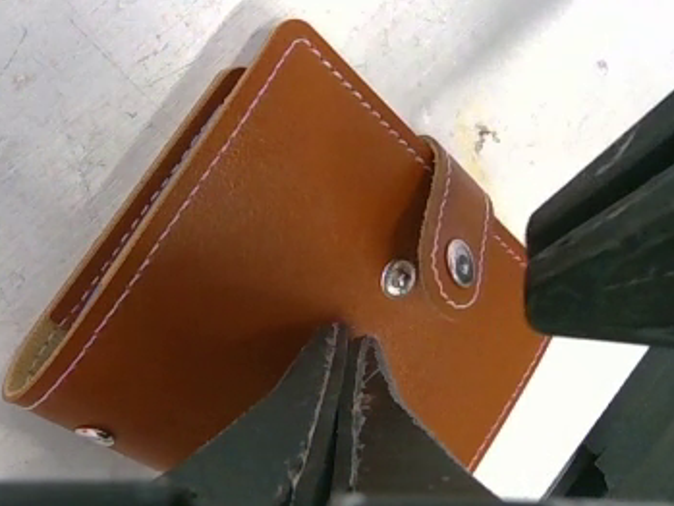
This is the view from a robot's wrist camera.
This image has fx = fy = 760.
Looking at this photo, is the surface at (126, 377) or the surface at (338, 4) farther from where the picture was taken?
the surface at (338, 4)
Estimate the distance that separates the surface at (338, 4) and the surface at (398, 416). Measure in mm. No need to be exact.
89 millimeters
What's the depth of the surface at (561, 273) in this frame in mm? No need to be exact.
110 millimeters
So how far away from us is the surface at (620, 43) in this picture in mm? No need to be exact.
203 millimeters
Need depth of the surface at (398, 416) from the camera. Measure in mm. No need to be exact.
99 millimeters
From where this photo was taken, how far away is the surface at (288, 449) in mm? No need to be exact.
88 millimeters
distance from camera to the surface at (35, 205) in mm? No need to be exact.
129 millimeters
